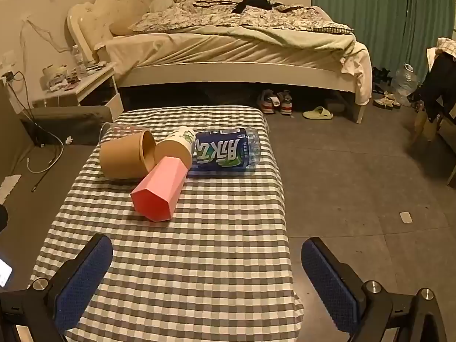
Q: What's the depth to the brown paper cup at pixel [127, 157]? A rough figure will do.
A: 36 cm
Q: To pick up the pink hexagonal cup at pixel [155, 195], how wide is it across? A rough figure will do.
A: 6 cm
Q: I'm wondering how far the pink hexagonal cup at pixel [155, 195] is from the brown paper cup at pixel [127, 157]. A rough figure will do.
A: 10 cm
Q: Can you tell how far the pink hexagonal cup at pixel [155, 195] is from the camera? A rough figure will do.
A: 30 cm
